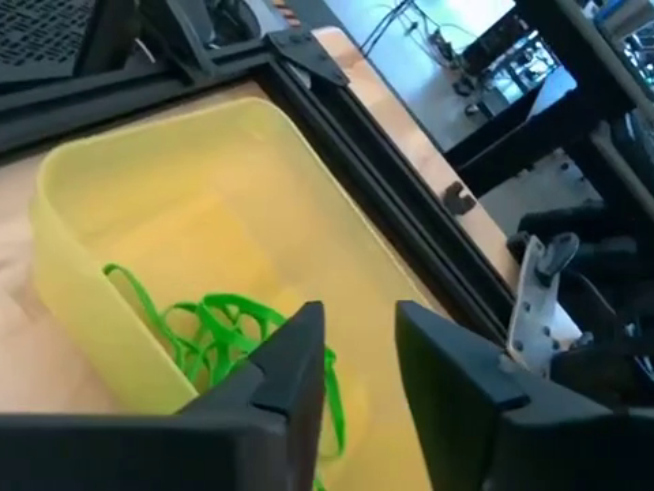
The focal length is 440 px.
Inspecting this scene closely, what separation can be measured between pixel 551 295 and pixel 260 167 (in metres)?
0.329

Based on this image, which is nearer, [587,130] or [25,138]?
[25,138]

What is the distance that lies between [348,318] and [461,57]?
366.2 cm

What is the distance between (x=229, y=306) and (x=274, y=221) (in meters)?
0.060

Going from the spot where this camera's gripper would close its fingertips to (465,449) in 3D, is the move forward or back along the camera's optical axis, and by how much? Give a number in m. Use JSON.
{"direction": "back", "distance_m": 0.042}

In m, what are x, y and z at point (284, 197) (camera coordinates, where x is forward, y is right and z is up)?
(0.241, -0.024, 0.026)

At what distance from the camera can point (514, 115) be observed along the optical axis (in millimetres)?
1199

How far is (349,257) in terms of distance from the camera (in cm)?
23.6

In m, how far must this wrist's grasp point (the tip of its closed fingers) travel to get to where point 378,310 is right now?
0.135

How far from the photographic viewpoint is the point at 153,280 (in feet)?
0.675

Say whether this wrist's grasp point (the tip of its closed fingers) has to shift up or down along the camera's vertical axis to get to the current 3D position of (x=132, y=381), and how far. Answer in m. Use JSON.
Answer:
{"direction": "down", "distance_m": 0.031}

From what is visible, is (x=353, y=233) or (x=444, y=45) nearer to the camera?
(x=353, y=233)

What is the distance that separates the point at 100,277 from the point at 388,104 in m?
0.382

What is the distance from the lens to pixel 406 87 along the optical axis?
9.001 feet

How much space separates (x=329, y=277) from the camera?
25.2 cm

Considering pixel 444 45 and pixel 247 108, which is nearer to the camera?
pixel 247 108

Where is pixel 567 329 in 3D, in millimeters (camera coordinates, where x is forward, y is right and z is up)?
(422, 229, -80)

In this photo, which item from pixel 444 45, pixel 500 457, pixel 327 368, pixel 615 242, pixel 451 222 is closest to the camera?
pixel 500 457

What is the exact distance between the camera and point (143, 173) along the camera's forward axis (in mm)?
201

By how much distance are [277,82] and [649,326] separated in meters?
0.318

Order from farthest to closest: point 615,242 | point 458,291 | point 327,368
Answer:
point 615,242 > point 458,291 > point 327,368

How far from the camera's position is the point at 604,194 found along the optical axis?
84.4 cm

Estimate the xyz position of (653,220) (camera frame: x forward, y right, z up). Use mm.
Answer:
(817, 599, 46)

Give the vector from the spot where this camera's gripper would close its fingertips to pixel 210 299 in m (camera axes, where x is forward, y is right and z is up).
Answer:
(0.105, -0.065, -0.006)

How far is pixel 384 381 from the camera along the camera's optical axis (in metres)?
0.271

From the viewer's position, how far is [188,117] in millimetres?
183

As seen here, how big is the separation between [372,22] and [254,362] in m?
3.232
